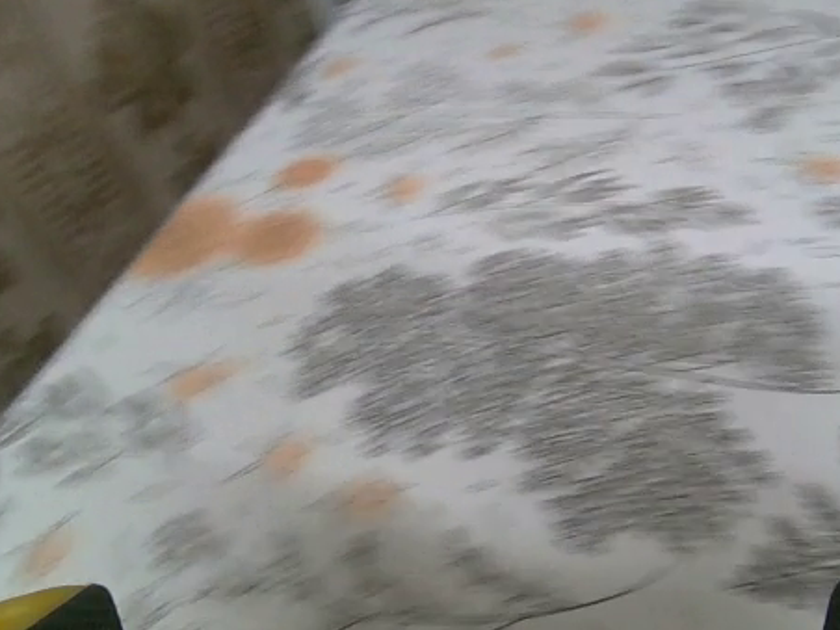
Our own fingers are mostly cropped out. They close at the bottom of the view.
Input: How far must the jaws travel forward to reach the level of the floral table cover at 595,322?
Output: about 127 millimeters
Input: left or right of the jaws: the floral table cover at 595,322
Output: right
